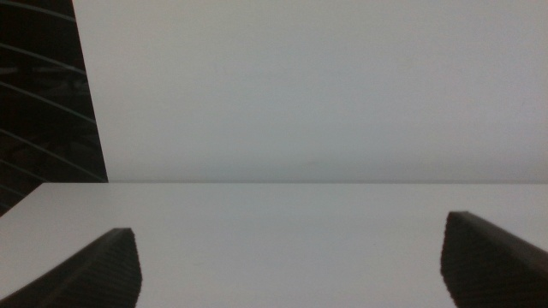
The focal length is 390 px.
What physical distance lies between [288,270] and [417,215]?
0.683 ft

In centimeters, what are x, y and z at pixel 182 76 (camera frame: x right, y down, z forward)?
(-14.1, -11.8, 57.4)

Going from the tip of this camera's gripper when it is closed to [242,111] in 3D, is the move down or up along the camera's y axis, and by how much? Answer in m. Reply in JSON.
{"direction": "up", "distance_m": 0.097}

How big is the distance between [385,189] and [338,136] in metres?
0.11

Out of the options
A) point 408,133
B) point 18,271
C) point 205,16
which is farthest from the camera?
point 408,133

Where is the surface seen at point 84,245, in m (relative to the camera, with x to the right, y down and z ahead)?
(-0.227, 0.106, 0.456)

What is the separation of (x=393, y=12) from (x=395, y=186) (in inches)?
9.97

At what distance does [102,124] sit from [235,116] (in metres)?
0.20

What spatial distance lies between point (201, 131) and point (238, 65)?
0.394 feet

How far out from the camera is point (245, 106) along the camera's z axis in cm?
59.6

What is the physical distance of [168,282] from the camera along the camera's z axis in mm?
398

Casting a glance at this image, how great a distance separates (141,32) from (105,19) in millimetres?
49

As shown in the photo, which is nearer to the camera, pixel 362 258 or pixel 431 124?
pixel 362 258

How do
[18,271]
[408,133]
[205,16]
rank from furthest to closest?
1. [408,133]
2. [205,16]
3. [18,271]

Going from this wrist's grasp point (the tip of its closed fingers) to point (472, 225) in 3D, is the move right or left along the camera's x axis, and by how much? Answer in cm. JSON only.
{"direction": "right", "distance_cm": 4.8}

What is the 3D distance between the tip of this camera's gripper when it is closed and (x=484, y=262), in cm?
5.2

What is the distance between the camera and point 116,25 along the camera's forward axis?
0.54 metres

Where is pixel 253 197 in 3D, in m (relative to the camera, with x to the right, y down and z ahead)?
(-0.037, 0.060, 0.567)

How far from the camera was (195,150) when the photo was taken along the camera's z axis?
2.043ft

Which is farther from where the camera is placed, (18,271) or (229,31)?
(229,31)

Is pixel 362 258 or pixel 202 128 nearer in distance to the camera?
pixel 362 258

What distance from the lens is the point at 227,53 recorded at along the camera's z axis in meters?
0.56

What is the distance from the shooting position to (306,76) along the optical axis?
581 mm

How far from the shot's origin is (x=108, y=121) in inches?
23.50

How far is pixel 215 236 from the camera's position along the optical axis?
0.47m

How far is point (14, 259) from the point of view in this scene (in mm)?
430

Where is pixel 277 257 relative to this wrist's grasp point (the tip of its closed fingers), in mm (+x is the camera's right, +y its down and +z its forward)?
(-4, 85, 317)
